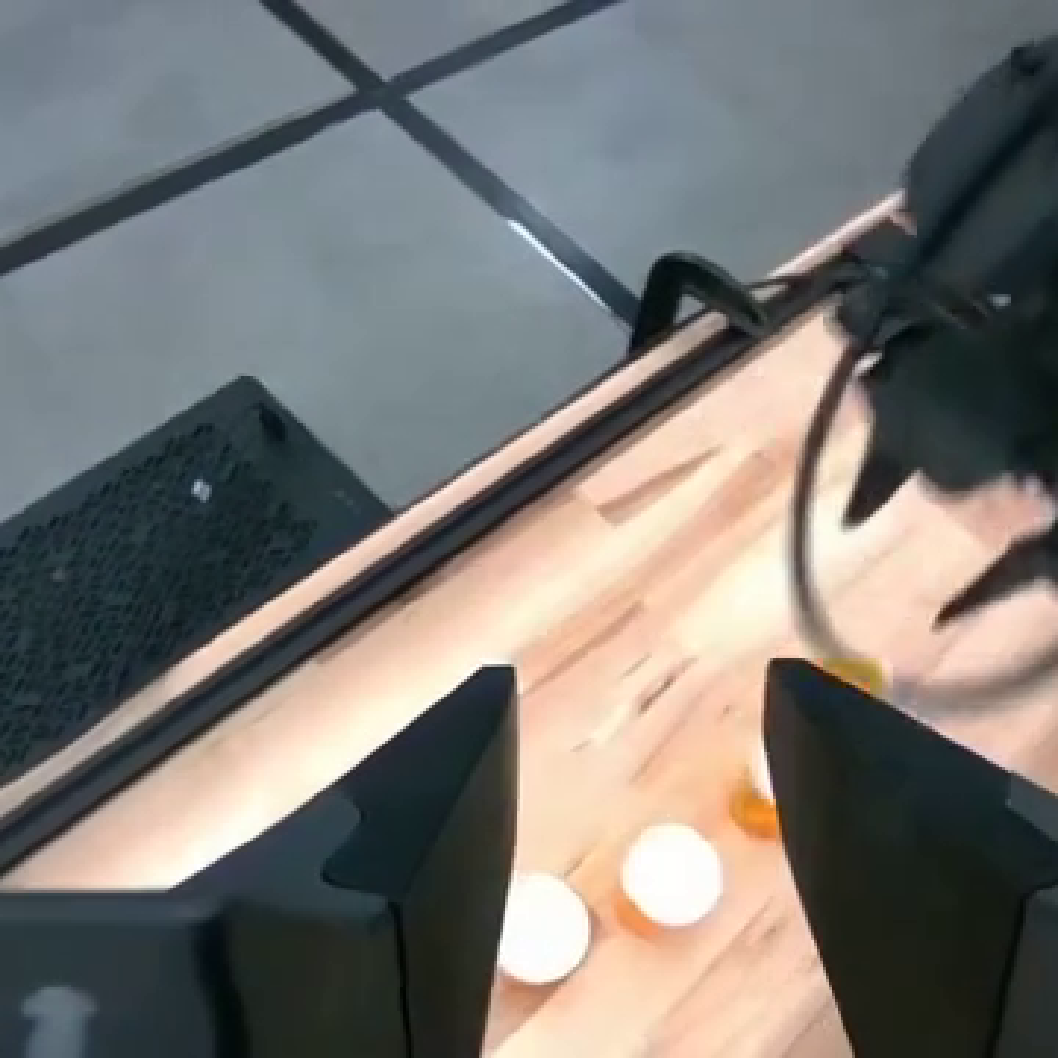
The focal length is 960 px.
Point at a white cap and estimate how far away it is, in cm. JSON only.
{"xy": [545, 924], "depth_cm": 43.2}
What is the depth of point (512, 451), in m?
0.637
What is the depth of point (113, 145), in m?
1.966
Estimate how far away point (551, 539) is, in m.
0.615
